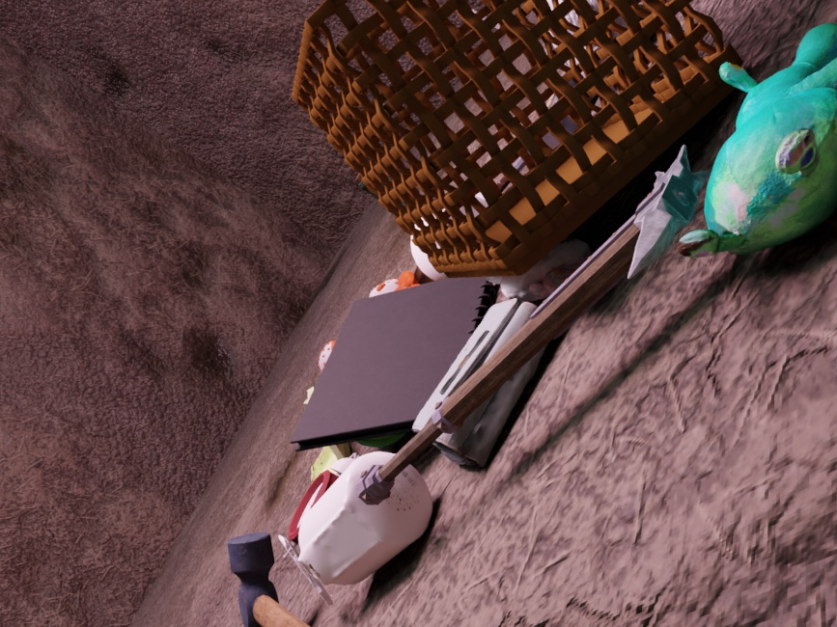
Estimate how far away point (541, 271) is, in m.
0.674
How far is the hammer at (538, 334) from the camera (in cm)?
55.3
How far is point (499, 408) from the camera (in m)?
0.655
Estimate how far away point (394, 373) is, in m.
0.846
